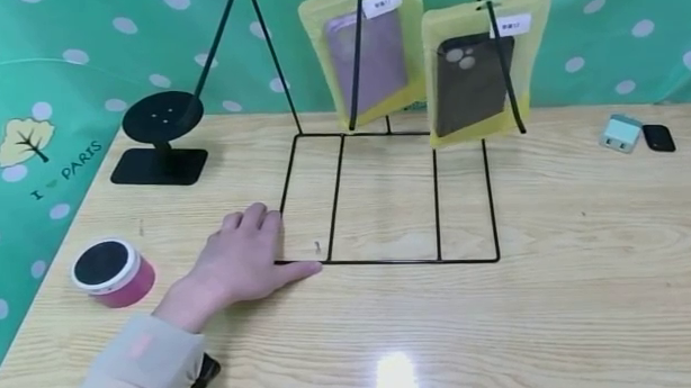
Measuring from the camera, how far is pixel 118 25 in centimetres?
62.4

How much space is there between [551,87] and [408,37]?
25.7 cm

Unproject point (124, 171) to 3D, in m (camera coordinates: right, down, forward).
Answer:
(-0.282, -0.036, 0.714)

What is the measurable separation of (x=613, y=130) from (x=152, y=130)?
0.567 metres

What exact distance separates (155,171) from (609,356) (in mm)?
582

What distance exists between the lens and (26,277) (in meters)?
0.742

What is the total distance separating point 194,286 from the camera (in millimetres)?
490

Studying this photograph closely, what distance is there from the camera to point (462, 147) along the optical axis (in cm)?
67.3

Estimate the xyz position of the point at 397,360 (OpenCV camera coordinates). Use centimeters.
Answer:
(5.3, 17.8, 52.9)

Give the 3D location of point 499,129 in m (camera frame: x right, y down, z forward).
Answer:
(0.173, -0.080, 0.564)

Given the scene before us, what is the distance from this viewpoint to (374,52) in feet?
1.728

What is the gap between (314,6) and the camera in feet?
1.484

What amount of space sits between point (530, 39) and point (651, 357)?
0.360 m

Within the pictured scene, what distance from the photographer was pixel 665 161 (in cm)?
63.0

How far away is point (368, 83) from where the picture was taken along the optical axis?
562 millimetres

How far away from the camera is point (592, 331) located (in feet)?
1.713
